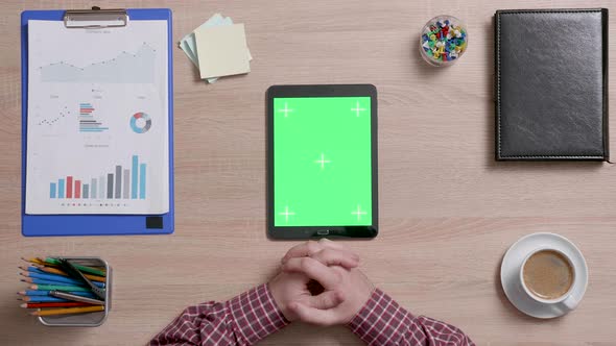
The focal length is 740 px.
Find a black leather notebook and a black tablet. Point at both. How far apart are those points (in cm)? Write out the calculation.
Black leather notebook: pixel (551, 84), depth ≈ 110.6 cm
Black tablet: pixel (322, 162), depth ≈ 112.9 cm
Gap in the image plane ≈ 36.2 cm
Depth gap = 112.9 − 110.6 = 2.3 cm
Straight-line distance = √(gap in the image plane² + depth gap²) = √(36.2² + 2.3²) = 36.3 cm
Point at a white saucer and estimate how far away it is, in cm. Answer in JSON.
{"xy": [515, 272], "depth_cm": 111.2}
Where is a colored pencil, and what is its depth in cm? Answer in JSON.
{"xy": [57, 279], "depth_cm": 107.5}
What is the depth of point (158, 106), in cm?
114.4
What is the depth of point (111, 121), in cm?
114.3
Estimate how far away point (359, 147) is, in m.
1.132
